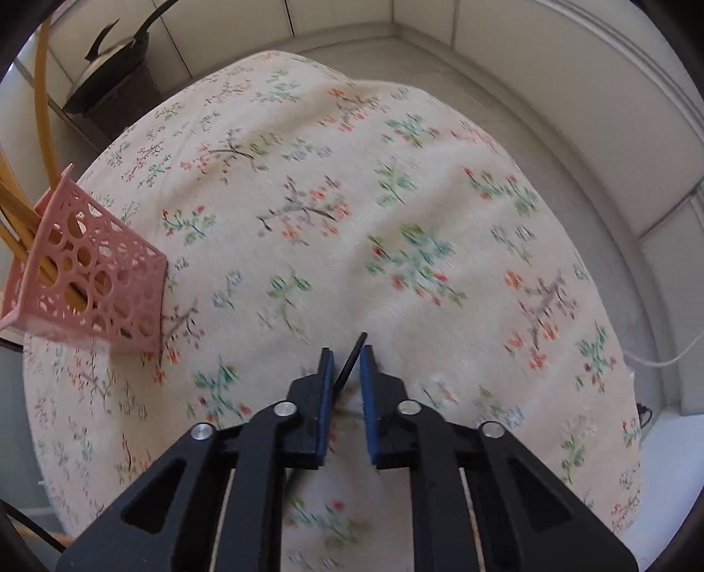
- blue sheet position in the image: Not visible
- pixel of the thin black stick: 350,361
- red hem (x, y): No red hem in this image
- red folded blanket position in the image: Can't see any red folded blanket
